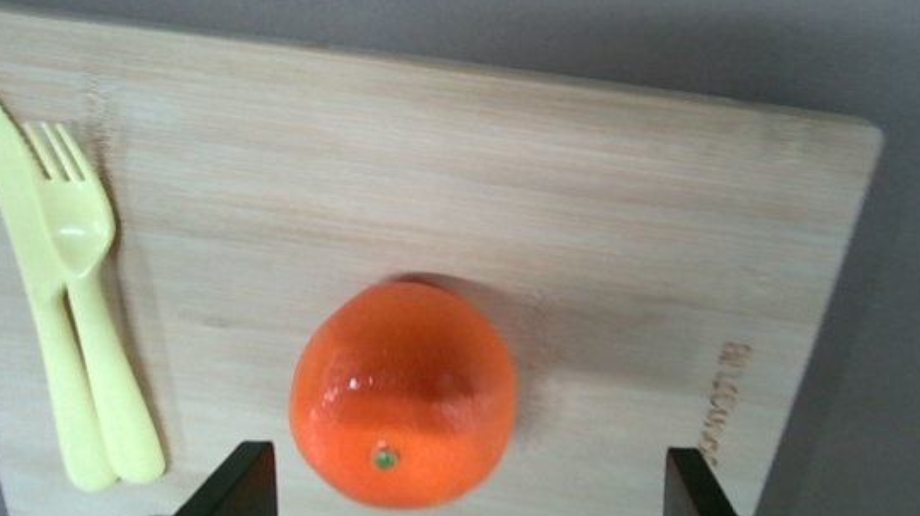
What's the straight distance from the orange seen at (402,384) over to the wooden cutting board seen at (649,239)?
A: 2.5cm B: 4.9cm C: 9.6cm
C: 9.6cm
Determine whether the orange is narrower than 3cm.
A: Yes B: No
B: No
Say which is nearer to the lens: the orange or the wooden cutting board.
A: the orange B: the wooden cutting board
A: the orange
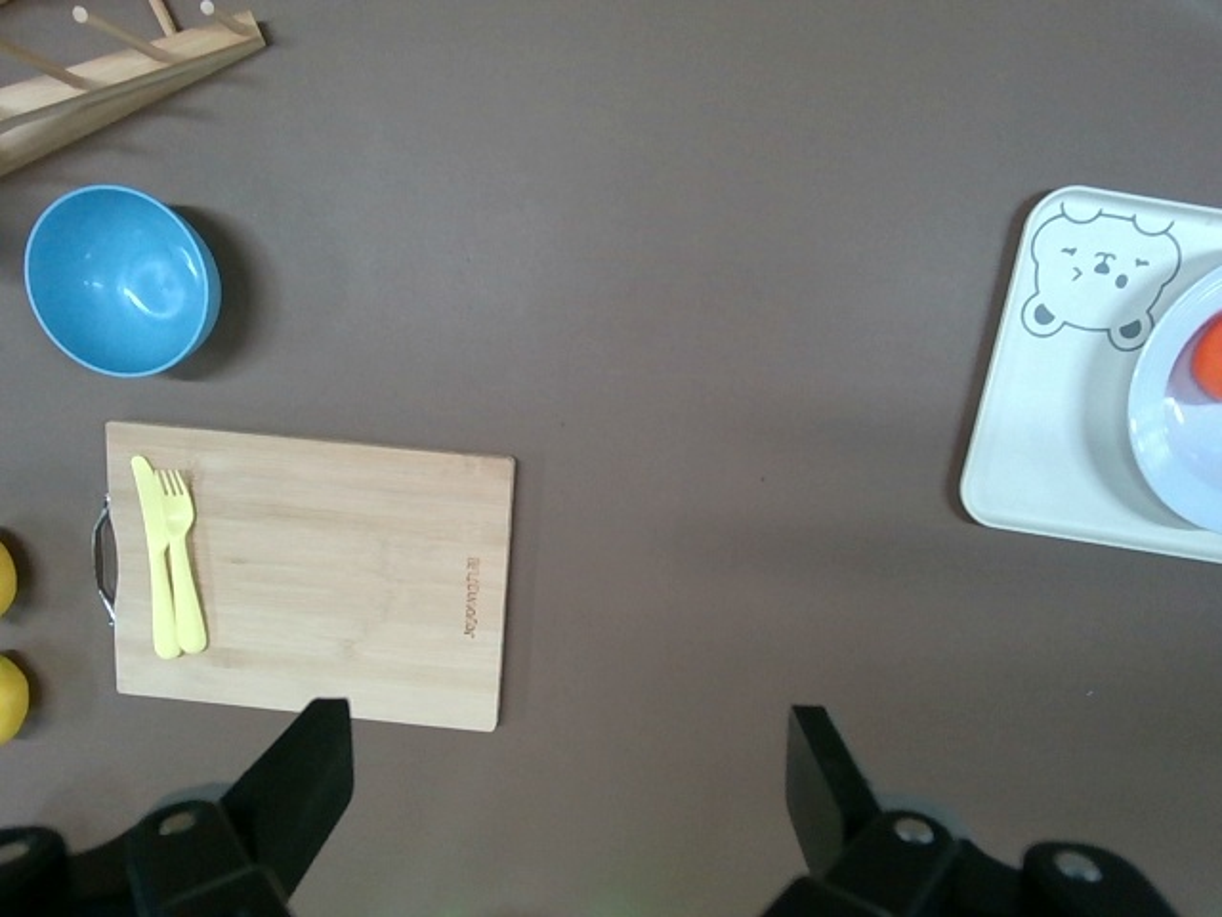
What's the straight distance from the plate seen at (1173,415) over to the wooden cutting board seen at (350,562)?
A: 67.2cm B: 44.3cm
A: 67.2cm
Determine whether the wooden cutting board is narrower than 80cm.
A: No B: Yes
B: Yes
